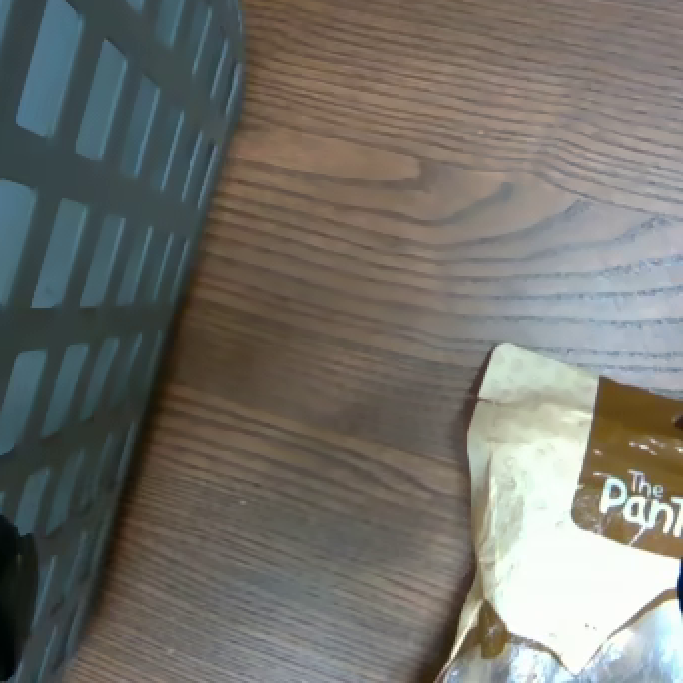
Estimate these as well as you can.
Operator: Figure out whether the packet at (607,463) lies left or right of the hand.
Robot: right
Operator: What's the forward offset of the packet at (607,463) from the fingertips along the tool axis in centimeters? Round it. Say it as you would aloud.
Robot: twelve centimetres
